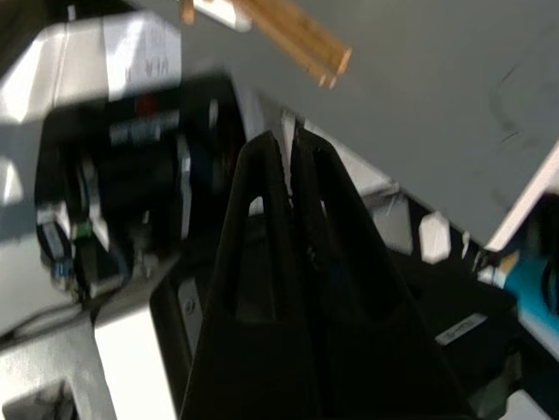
Let me know the depth of the spot at pixel column 127, row 177.
=> 80.3 centimetres.
I'd like the distance from the camera to the spot at pixel column 7, row 236.
=> 68.6 centimetres.
What is the Euclidean distance between the spot at pixel column 7, row 236 and the spot at pixel column 534, row 8?
=> 64.4 centimetres.
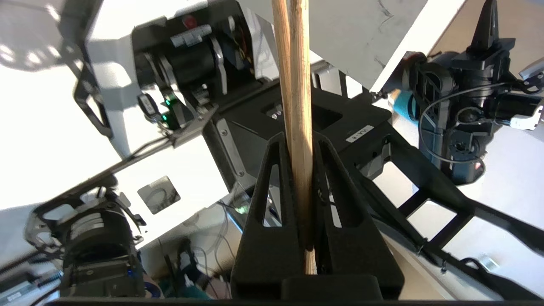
Let me know the depth of the spot at pixel column 250, row 104.
=> 48.2 centimetres.
I'd like the distance from the camera to the spot at pixel column 214, row 29.
=> 75.2 centimetres.
What is the Euclidean distance between the spot at pixel column 209, row 28 and the spot at pixel column 143, row 237?
=> 49.3 centimetres.
